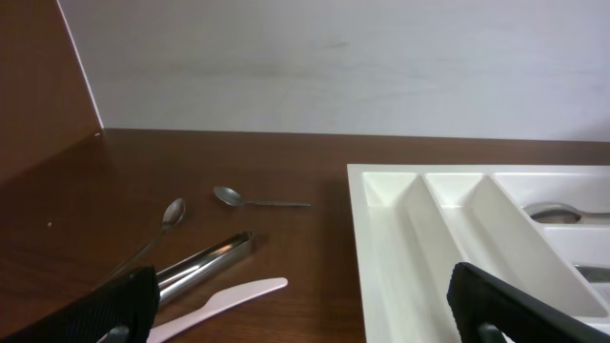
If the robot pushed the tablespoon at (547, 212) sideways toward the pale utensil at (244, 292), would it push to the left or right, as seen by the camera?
left
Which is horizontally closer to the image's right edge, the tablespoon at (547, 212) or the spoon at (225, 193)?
the tablespoon
